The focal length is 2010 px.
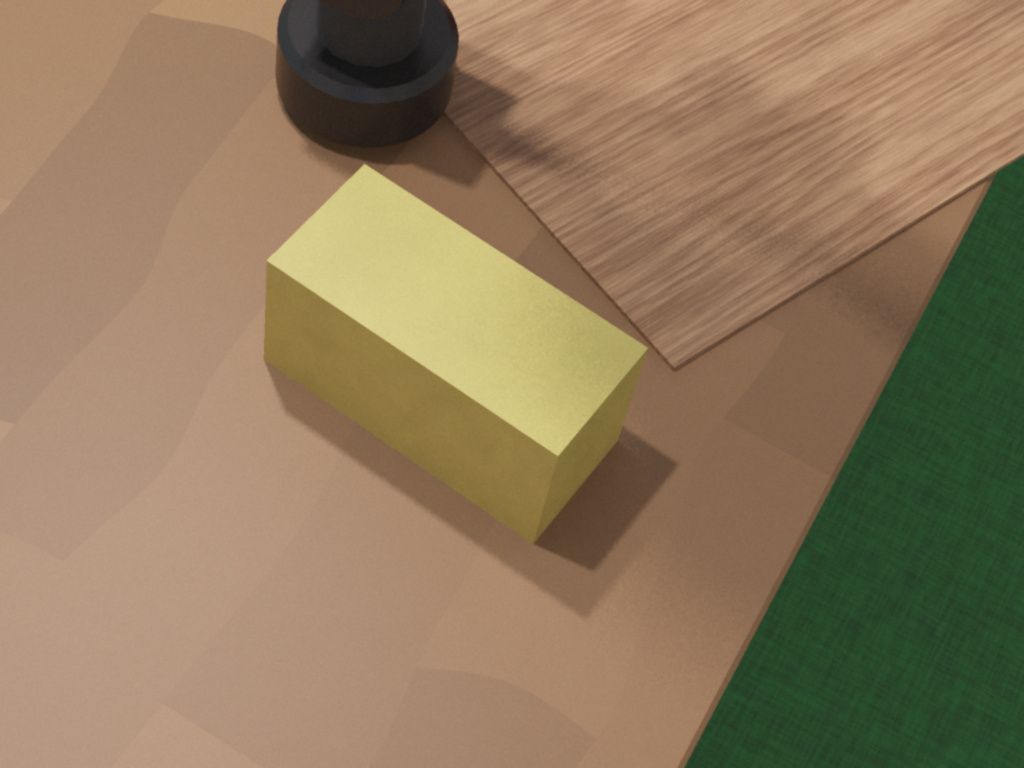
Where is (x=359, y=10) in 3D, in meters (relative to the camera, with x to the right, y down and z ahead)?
(-0.056, -0.137, 0.735)

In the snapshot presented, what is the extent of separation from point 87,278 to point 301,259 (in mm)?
106

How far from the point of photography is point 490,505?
0.72 meters

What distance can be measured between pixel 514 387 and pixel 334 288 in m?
0.07

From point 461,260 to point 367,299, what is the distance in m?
0.04

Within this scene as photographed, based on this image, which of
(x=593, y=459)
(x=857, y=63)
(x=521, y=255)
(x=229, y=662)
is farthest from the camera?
(x=857, y=63)

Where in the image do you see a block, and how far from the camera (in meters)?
[448, 351], 0.680 meters

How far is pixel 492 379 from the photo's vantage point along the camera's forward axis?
676mm

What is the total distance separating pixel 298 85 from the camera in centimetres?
77.9

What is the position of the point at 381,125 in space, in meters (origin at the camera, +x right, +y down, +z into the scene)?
(-0.051, -0.101, 0.783)

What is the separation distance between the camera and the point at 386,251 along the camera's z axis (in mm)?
699

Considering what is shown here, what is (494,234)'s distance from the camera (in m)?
0.79

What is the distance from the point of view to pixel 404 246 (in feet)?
2.30

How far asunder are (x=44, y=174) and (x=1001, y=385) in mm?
964

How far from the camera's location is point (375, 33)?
76.0 centimetres

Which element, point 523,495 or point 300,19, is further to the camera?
point 300,19

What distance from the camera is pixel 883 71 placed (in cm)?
85.5

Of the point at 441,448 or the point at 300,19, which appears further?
the point at 300,19
